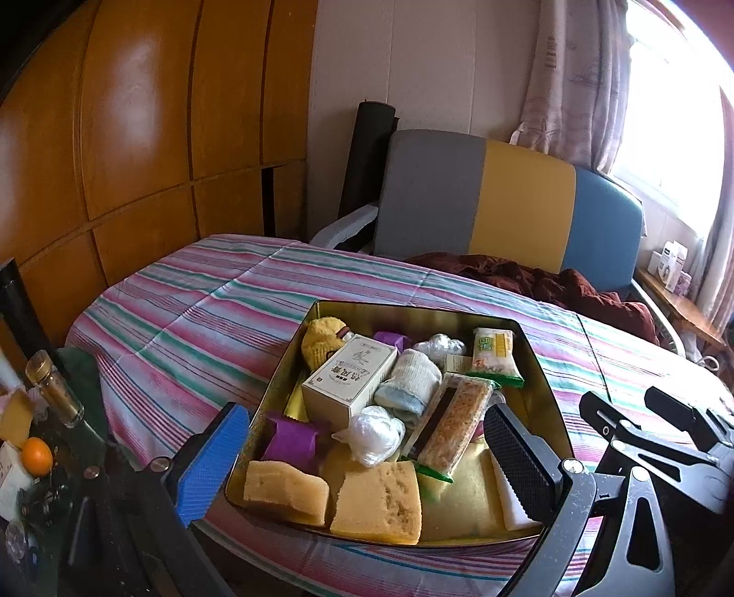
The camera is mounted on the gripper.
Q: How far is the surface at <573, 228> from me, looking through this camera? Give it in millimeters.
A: 805 millimeters
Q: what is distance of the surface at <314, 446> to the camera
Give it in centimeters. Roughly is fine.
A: 22 centimeters
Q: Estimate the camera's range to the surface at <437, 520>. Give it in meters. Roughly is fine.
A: 0.19 meters
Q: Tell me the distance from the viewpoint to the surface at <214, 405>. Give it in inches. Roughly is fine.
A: 11 inches
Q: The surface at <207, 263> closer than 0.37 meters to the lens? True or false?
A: false
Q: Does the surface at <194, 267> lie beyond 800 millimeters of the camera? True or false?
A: false
